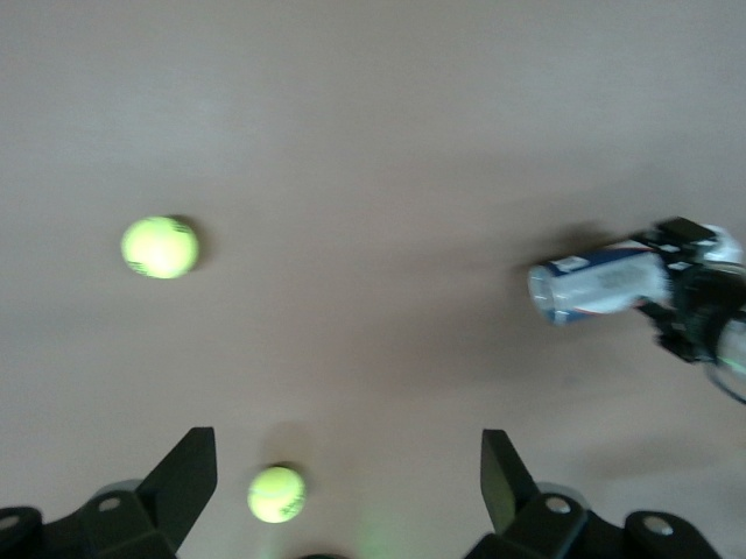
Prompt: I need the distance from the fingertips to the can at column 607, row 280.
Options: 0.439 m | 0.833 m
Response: 0.439 m

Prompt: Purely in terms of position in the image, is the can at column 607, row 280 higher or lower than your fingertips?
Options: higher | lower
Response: higher

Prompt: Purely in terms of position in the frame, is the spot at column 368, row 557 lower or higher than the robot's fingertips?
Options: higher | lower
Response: lower

